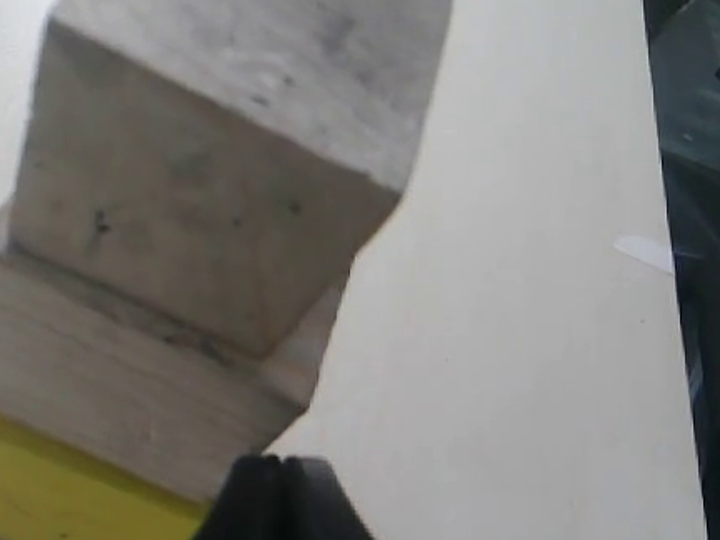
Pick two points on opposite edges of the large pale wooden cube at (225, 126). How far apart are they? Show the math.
Real size ~ 3.9 cm
Endpoints: (38, 78), (408, 173)
Apparent size = sqrt((408 - 38)**2 + (173 - 78)**2) = 382 px
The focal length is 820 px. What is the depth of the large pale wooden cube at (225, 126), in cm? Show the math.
Distance = focal length * real size / apparent size = 820 * 3.9 / 382 = 8.4 cm
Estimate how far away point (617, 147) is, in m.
0.518
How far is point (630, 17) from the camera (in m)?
0.605
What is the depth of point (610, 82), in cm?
55.1
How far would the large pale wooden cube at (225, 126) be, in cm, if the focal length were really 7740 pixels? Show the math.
Distance = focal length * real size / apparent size = 7740 * 3.9 / 382 = 79.0 cm
